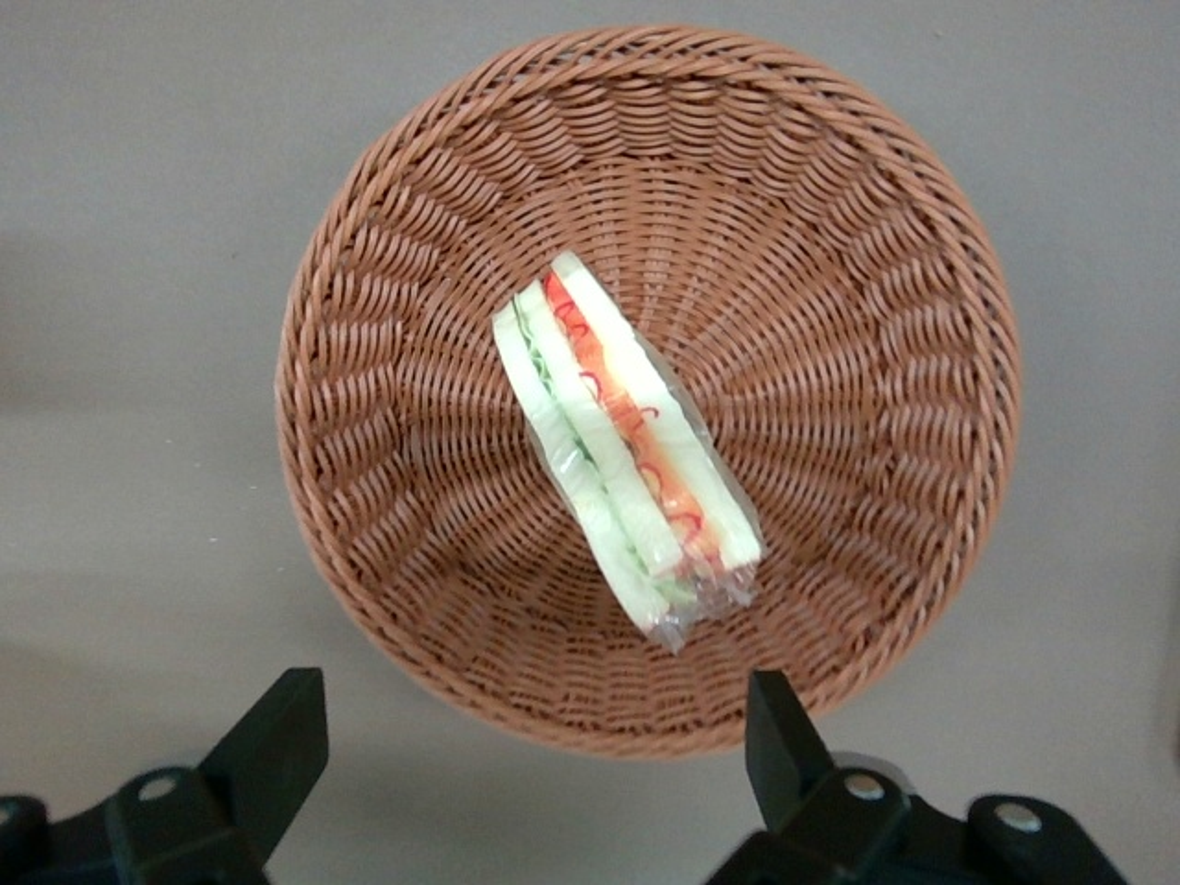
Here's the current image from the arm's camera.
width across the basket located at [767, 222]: 287mm
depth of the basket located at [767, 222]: 304mm
